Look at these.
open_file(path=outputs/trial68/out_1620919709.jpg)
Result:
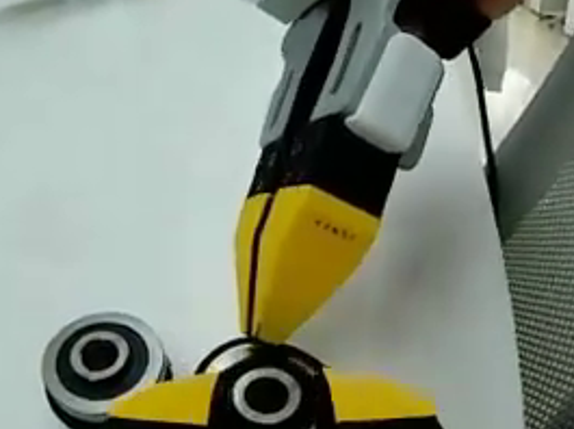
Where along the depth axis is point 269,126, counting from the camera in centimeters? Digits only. 17.8
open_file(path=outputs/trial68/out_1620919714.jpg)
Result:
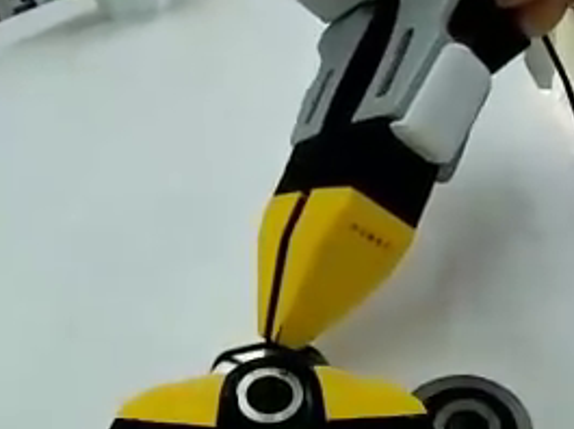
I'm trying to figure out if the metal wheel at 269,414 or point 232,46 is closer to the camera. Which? metal wheel at 269,414
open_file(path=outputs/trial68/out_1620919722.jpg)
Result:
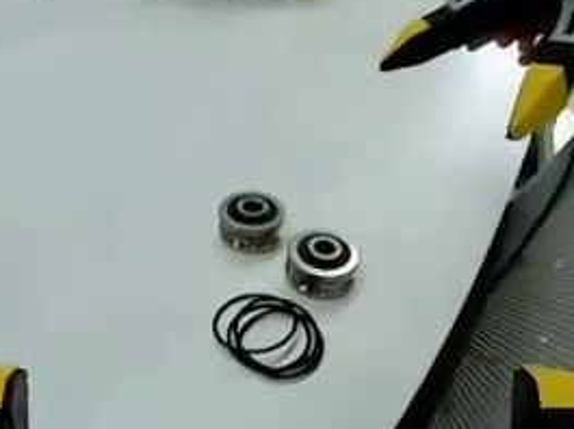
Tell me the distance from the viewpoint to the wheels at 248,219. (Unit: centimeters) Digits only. 28.0
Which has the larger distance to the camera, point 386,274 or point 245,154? point 245,154
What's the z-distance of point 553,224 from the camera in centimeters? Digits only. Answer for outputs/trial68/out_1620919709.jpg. 20.0
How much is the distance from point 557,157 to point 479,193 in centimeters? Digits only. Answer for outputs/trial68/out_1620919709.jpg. 5.0
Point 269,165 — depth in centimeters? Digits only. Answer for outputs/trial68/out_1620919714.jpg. 26.9
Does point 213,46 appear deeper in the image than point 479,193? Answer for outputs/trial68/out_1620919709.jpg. yes
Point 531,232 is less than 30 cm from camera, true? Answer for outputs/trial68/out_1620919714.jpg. yes
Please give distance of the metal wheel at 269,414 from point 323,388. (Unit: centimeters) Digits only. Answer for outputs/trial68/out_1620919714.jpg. 2.5
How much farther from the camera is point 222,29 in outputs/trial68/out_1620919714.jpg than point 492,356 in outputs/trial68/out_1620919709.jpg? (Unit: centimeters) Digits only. 40.2
